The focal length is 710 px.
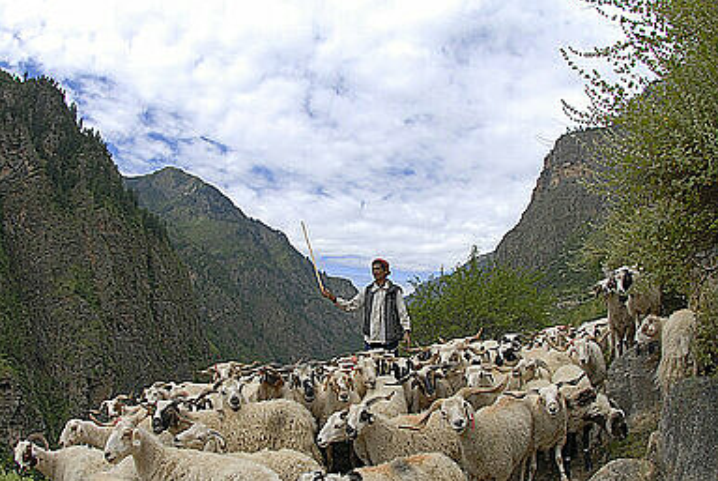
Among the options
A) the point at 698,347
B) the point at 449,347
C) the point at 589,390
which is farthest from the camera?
the point at 449,347

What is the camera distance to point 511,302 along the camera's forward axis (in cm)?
2733

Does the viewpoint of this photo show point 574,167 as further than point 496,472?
No

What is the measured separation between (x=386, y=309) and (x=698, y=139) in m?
5.98

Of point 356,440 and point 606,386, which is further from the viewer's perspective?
point 606,386

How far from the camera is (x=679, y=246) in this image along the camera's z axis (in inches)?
227

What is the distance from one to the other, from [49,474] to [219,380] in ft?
11.8

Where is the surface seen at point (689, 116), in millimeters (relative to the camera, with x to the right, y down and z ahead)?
(2342, -870, 5181)

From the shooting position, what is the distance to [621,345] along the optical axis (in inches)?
478

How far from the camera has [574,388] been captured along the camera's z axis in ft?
29.1

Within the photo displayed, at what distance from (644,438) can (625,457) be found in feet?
2.26

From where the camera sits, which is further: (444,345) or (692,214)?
(444,345)

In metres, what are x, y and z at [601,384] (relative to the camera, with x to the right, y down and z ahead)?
(3.90, 2.33, 11.47)

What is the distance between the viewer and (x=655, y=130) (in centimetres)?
546

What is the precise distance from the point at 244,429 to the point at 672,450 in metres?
4.49

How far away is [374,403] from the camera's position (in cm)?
937

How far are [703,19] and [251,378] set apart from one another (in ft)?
23.6

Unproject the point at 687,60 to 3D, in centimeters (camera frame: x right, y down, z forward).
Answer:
(237, -129, 530)

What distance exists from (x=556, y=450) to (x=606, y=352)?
4778mm

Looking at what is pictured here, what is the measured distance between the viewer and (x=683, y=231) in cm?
566

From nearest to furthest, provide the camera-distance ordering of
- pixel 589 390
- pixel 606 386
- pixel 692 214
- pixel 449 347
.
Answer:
pixel 692 214, pixel 589 390, pixel 606 386, pixel 449 347

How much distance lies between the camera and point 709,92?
5059 millimetres

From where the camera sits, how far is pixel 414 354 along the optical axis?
13.1 m
